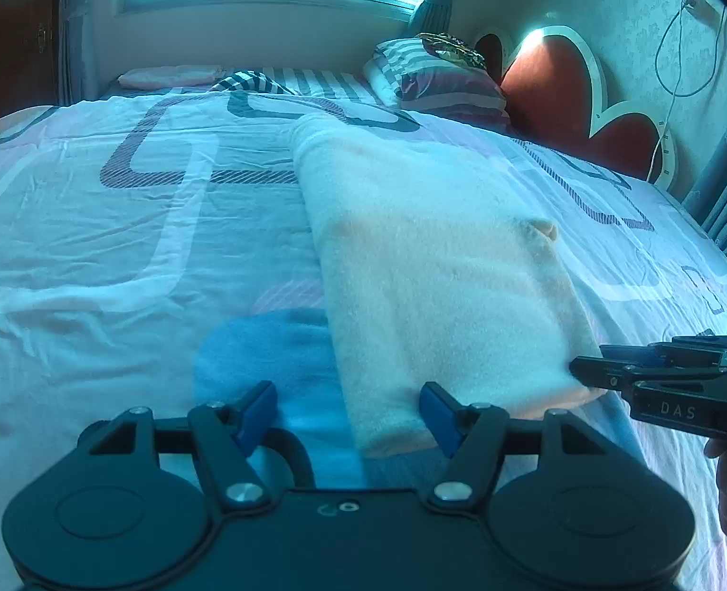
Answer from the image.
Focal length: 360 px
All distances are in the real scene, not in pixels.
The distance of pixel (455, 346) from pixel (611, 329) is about 181 mm.
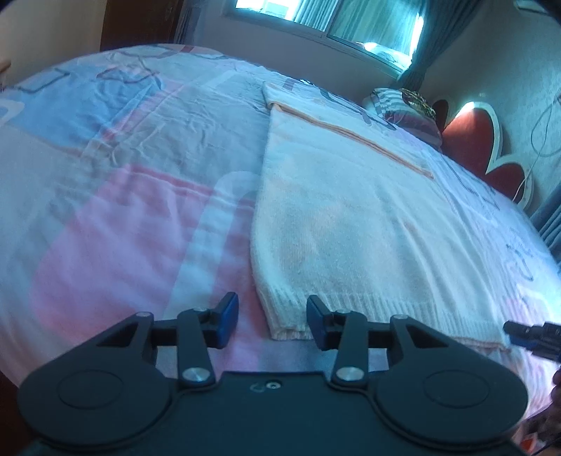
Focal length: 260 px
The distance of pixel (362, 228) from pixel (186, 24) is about 2248 mm.
